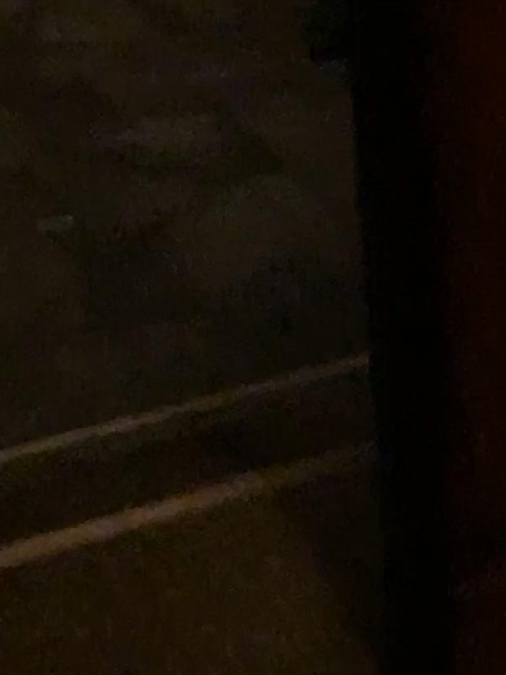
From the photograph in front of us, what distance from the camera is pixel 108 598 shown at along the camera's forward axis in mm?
2149

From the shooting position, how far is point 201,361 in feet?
13.5

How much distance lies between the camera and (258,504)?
2.30m

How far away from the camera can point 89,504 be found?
2.47 metres

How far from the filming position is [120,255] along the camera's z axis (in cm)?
487
